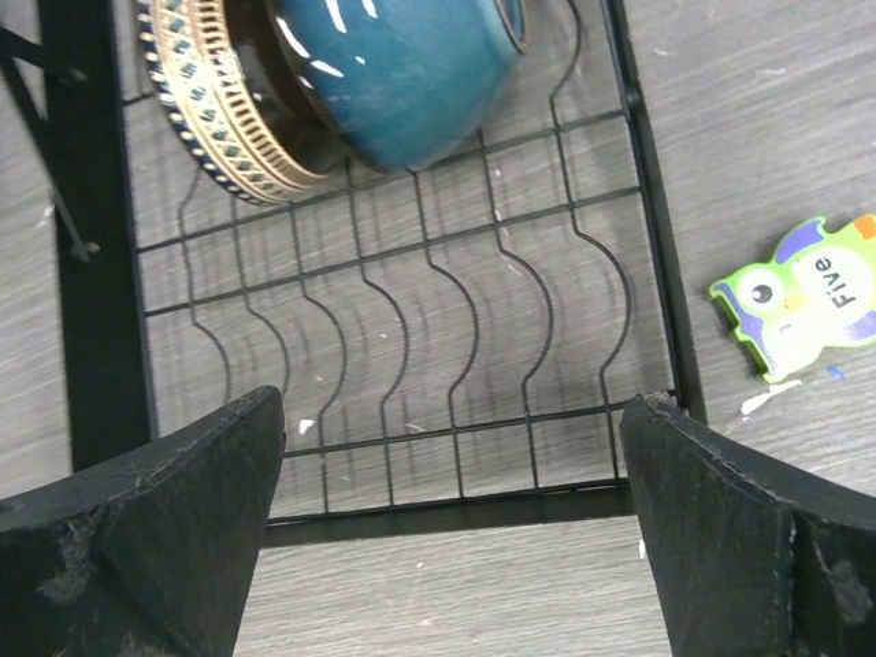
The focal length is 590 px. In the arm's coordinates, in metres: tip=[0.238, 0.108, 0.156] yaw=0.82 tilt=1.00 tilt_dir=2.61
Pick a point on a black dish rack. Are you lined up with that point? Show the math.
Black dish rack: pixel (448, 300)
Going straight down, the gripper lands at: (552, 398)
Offset right in the picture ≈ -0.051 m
Offset up in the picture ≈ 0.049 m
Picture right, in the arm's axes = (cos(yaw), sin(yaw)) = (cos(0.82), sin(0.82)) = (0.682, 0.731)
Picture up, in the arm's axes = (-sin(yaw), cos(yaw)) = (-0.731, 0.682)
Move = offset right * picture right + offset up * picture up = -0.051 * (0.682, 0.731) + 0.049 * (-0.731, 0.682) = (-0.071, -0.004) m
Target = tip + move = (0.238, 0.108) + (-0.071, -0.004) = (0.167, 0.104) m
Distance to move = sqrt((-0.071)^2 + (-0.004)^2) = 0.071 m
Lined up (within 0.02 m)? 0.071 >= 0.02, so no
